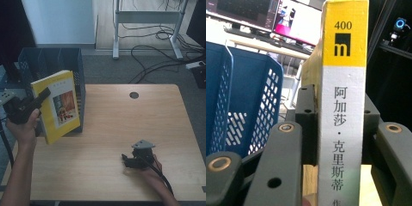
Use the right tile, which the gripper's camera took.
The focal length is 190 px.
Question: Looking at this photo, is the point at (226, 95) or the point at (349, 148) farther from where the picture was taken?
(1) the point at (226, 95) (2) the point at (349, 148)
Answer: (1)

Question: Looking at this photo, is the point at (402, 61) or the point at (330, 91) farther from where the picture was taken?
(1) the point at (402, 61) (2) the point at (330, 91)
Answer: (1)

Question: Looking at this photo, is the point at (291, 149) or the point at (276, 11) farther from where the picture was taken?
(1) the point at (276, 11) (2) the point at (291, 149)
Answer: (1)

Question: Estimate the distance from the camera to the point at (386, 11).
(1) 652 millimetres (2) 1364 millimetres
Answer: (2)

